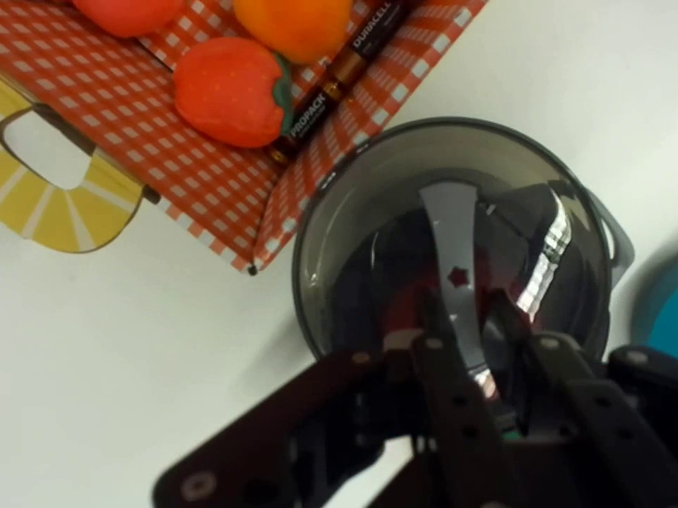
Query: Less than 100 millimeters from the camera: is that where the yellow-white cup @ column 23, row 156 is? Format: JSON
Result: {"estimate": false}
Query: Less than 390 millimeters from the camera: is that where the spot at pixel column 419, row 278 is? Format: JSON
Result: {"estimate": true}
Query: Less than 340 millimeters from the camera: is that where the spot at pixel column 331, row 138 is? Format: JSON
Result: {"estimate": true}
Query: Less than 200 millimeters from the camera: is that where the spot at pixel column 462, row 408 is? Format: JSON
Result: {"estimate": true}
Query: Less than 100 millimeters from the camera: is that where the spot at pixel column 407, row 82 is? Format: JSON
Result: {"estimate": false}
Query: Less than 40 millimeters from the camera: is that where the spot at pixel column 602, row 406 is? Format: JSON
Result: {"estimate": false}
